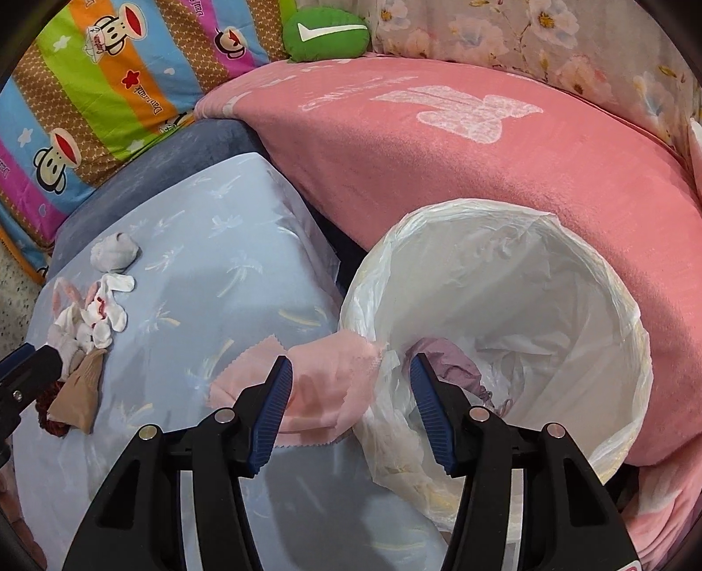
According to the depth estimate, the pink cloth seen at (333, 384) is 13.3 cm from the camera.
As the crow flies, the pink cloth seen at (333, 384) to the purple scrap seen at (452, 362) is 21.4 cm.
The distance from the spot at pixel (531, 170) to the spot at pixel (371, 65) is 65.7 cm.
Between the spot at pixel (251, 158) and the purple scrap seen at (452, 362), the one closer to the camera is the purple scrap seen at (452, 362).
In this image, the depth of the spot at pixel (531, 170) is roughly 20.8 cm.
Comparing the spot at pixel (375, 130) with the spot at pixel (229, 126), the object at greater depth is the spot at pixel (229, 126).
